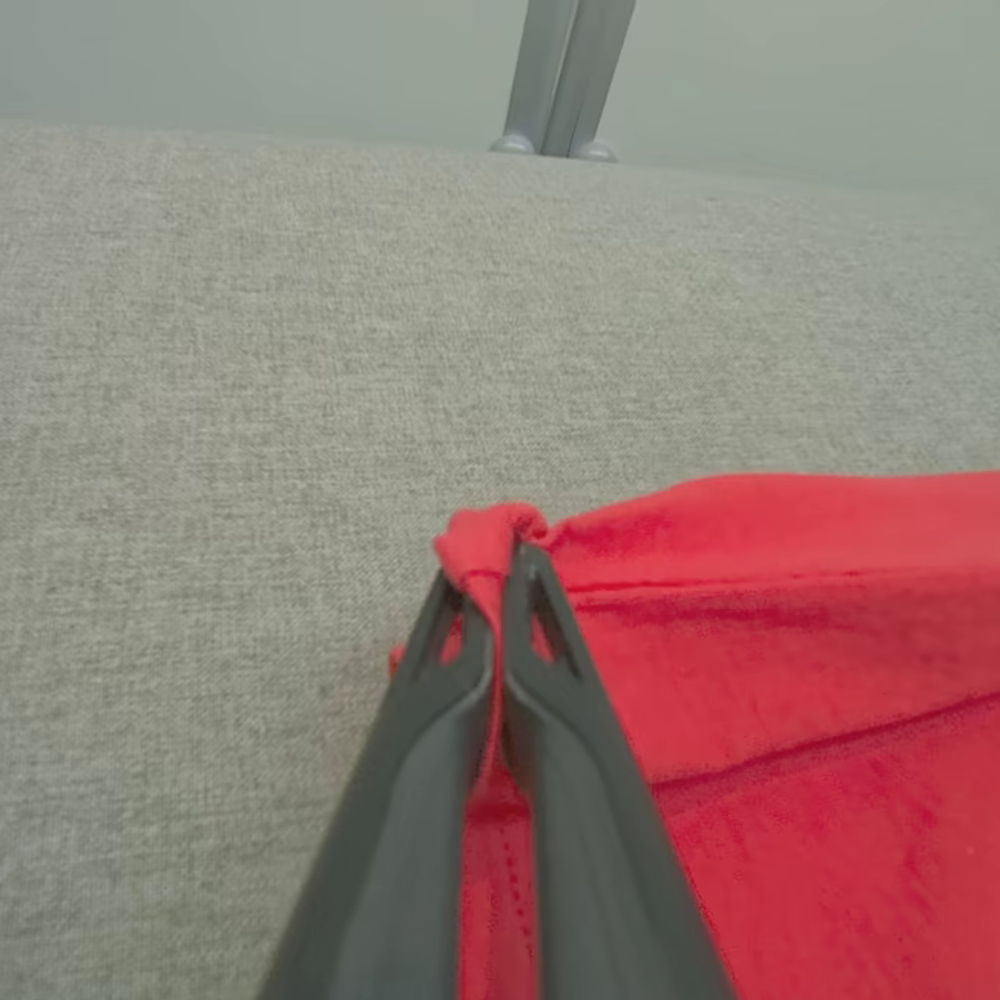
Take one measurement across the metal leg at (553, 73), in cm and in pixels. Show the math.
Real span ≈ 7.3 cm
Edge pixels: (516, 67), (611, 83)
Span in pixels = √((611 - 516)² + (83 - 67)²) = 96 px
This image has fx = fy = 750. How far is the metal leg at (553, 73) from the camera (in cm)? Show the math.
Depth = focal length × real span / span in pixels = 750 × 7.3 / 96 = 57.0 cm
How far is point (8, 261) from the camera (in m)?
0.19
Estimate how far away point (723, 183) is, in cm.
29.1
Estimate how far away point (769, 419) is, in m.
0.19
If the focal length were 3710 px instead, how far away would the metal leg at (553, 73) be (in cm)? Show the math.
Depth = focal length × real span / span in pixels = 3710 × 7.3 / 96 = 282.1 cm
